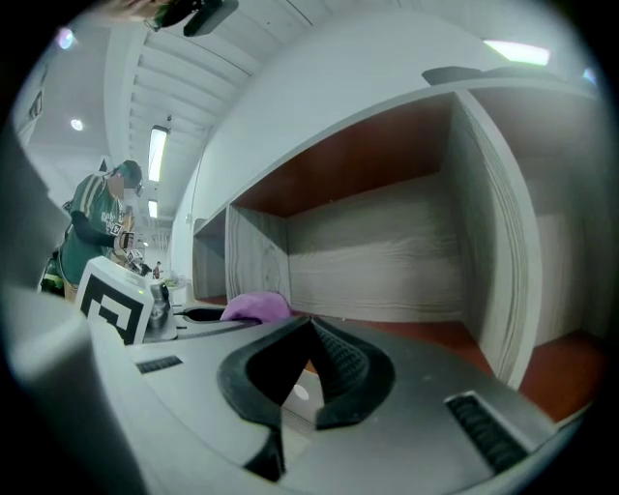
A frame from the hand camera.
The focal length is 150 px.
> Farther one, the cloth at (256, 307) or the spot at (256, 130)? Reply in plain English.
The spot at (256, 130) is more distant.
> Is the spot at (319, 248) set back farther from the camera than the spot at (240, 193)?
yes
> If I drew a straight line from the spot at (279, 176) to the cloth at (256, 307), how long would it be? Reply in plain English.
166 mm
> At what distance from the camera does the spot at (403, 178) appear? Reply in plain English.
About 177 mm from the camera.
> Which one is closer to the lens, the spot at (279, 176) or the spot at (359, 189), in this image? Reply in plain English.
Going with the spot at (279, 176).
